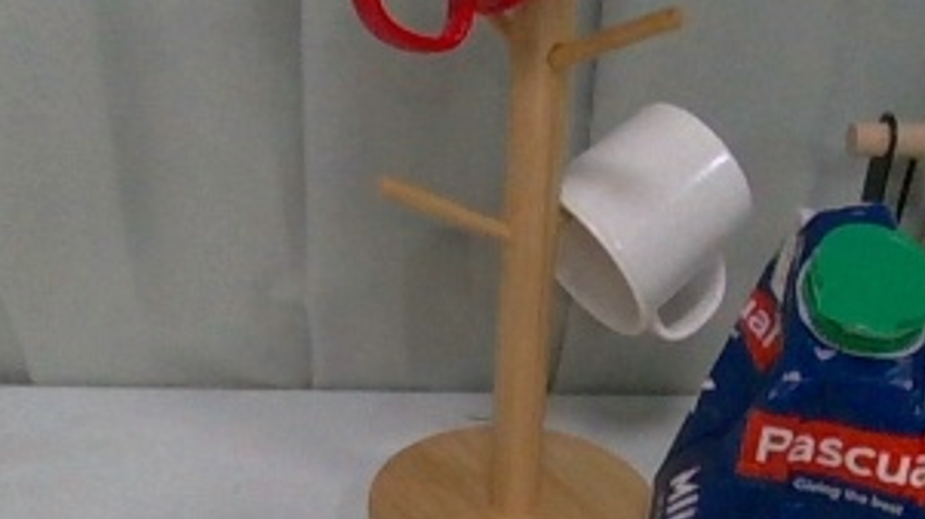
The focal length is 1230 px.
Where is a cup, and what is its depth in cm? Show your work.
Pixel: (653, 201)
Opposite edges: (615, 331), (682, 110)
Apparent size = sqrt((682 - 615)^2 + (331 - 110)^2) = 231 px
Actual size: about 9.1 cm
Depth = focal length * actual size / apparent size = 1230 * 9.1 / 231 = 48.5 cm
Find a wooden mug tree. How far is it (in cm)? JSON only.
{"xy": [508, 514], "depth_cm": 52.9}
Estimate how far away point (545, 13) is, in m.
0.42
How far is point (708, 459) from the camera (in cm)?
32.4
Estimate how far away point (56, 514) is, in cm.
54.5
